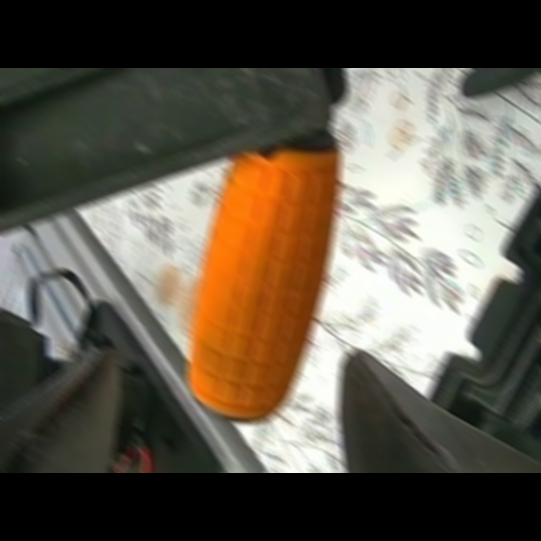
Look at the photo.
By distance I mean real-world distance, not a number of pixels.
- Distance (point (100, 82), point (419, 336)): 22.9 cm
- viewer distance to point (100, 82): 14.1 cm
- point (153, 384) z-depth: 47.8 cm
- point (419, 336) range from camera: 33.7 cm
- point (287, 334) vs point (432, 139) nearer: Point (287, 334)
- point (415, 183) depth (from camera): 35.6 cm
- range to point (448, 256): 33.3 cm
